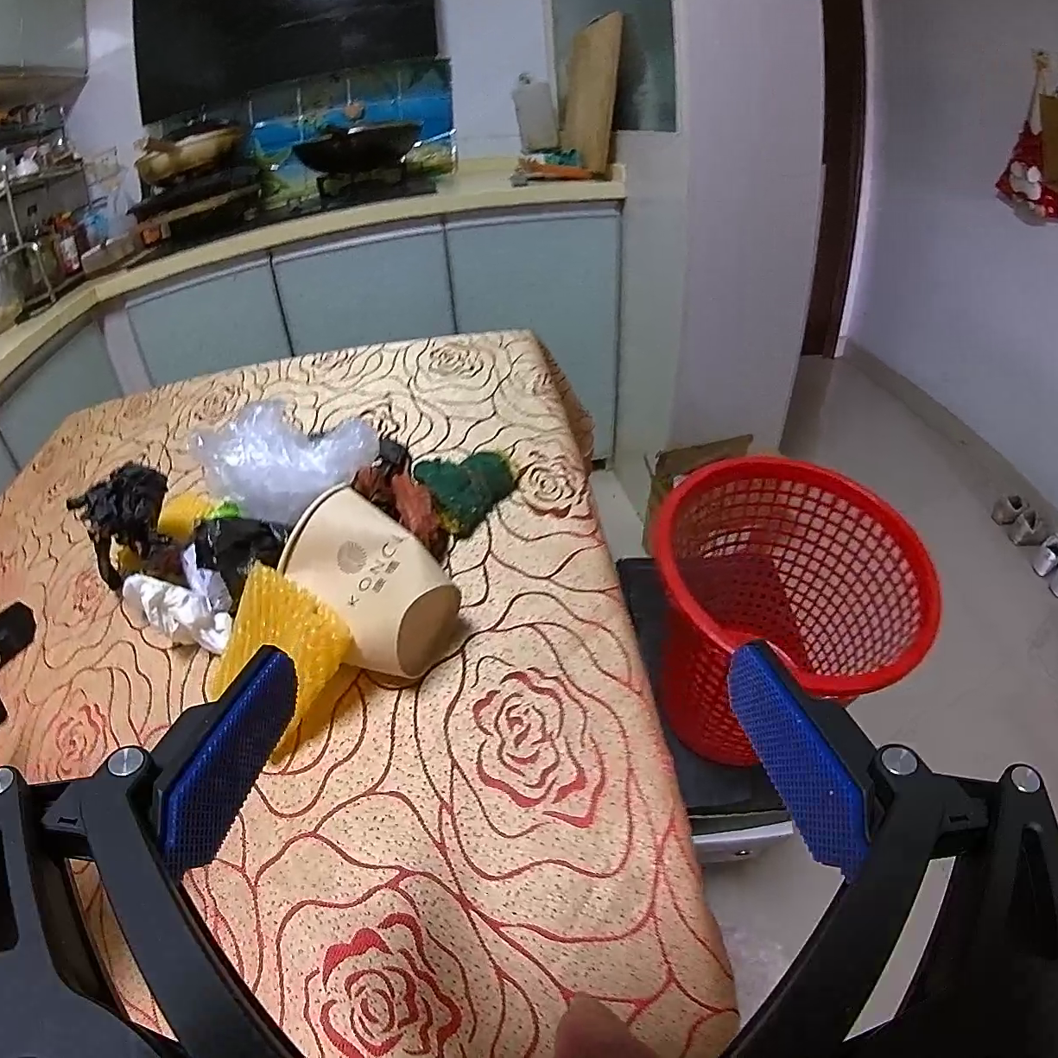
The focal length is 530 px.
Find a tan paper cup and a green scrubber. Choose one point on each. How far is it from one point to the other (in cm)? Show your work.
Tan paper cup: pixel (397, 604), depth ≈ 22.4 cm
Green scrubber: pixel (470, 486), depth ≈ 32.5 cm
Difference across the image ≈ 5.9 cm
Depth difference = 32.5 - 22.4 = 10.1 cm
Distance = √(difference across the image² + depth difference²) = √(5.9² + 10.1²) = 11.7 cm
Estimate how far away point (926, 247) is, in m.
1.39
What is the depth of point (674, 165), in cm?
75.9
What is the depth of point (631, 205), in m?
0.95
